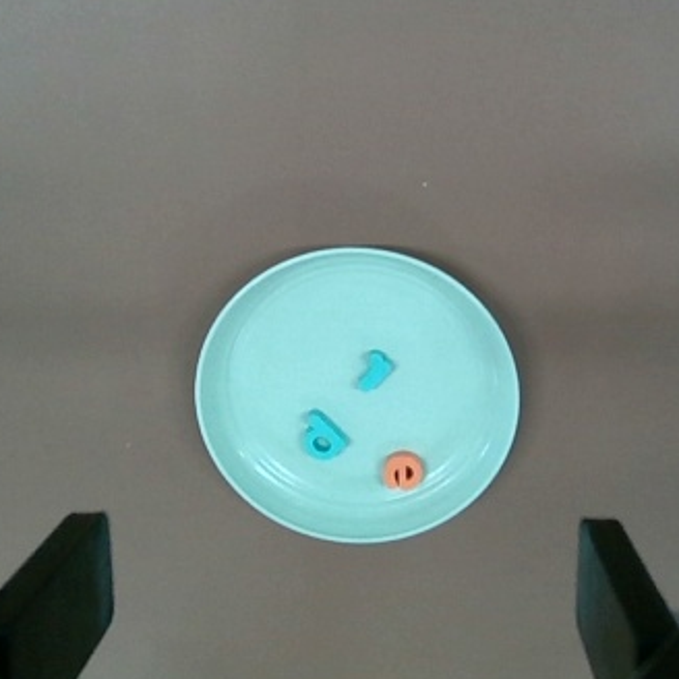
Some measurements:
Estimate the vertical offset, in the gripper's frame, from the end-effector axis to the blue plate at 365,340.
3.9cm down

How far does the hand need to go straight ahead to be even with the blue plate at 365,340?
Roughly 33.5cm

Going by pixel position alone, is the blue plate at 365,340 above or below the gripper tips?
Above

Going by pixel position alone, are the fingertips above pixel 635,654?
Yes

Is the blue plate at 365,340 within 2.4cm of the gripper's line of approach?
No

